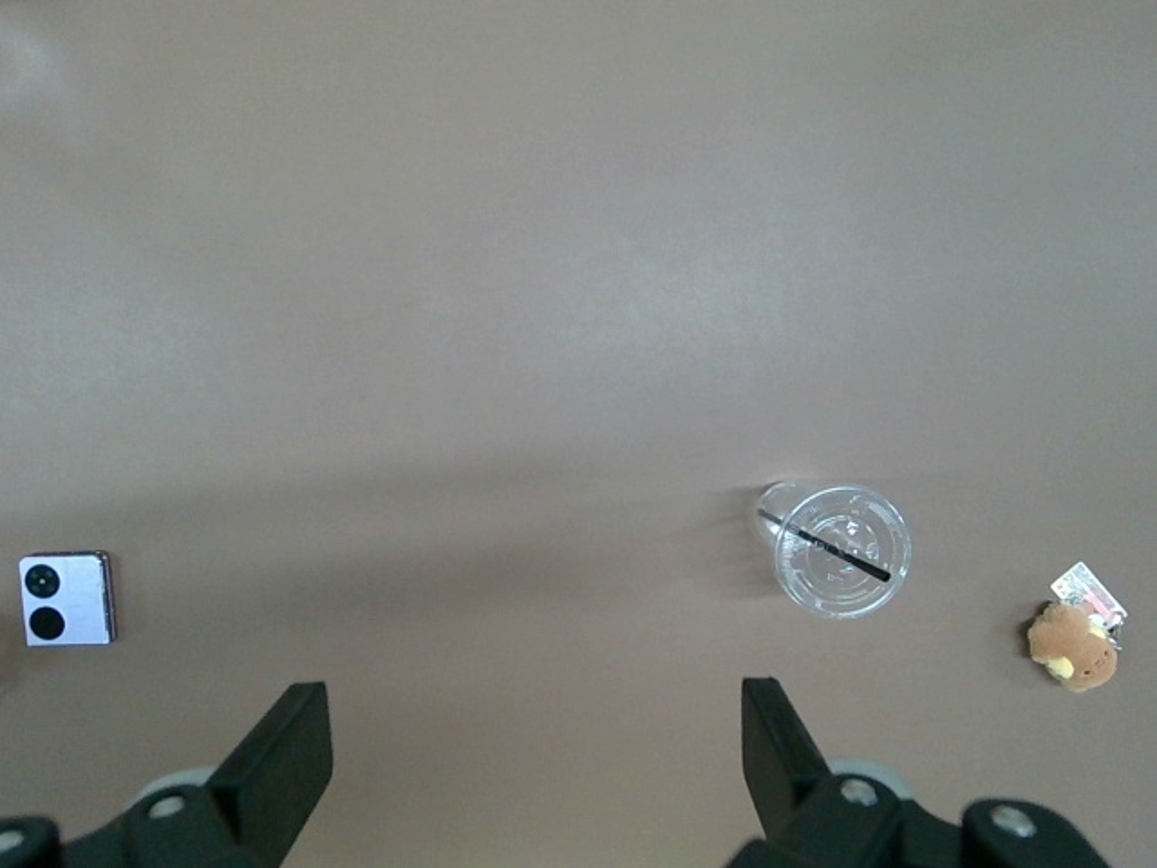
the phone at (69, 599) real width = 8 centimeters
